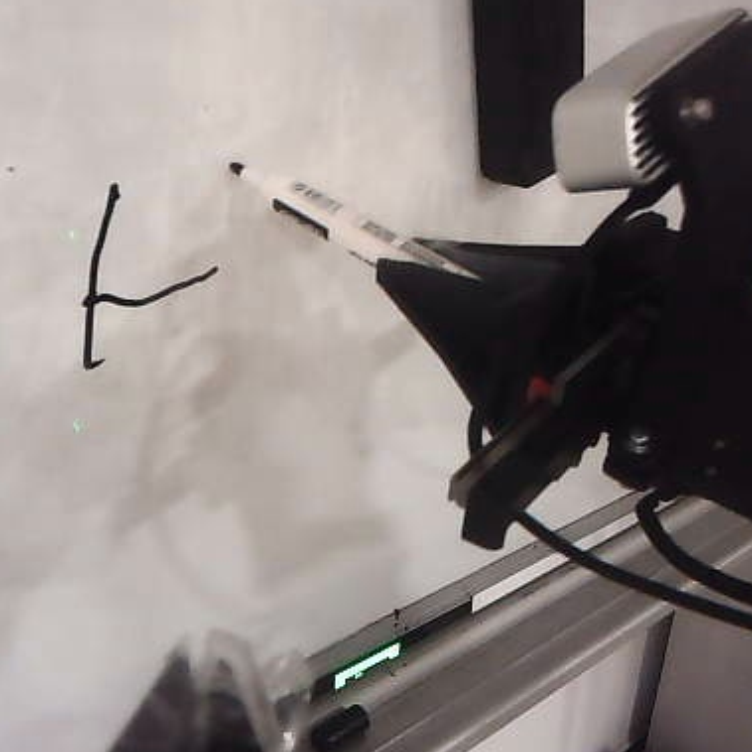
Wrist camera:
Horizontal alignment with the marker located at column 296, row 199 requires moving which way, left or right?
right
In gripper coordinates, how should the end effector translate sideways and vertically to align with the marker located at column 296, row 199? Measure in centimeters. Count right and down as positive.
[1.3, 4.7]
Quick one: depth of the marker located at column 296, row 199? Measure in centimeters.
35.1
